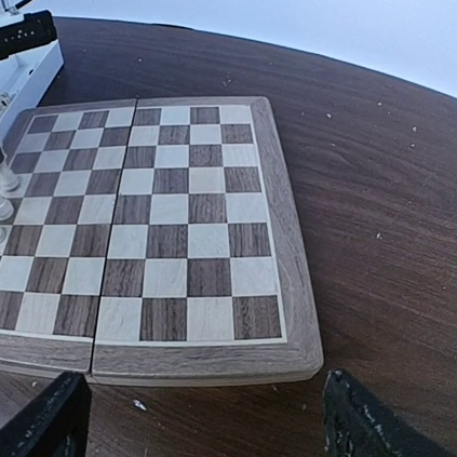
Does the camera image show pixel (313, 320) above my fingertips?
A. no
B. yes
B
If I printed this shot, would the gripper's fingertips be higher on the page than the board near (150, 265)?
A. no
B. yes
A
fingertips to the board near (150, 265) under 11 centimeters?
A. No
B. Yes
A
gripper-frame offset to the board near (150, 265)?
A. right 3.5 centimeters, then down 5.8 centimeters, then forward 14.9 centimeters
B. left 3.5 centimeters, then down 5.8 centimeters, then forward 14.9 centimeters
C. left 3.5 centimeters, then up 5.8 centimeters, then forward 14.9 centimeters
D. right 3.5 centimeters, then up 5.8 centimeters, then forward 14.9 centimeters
B
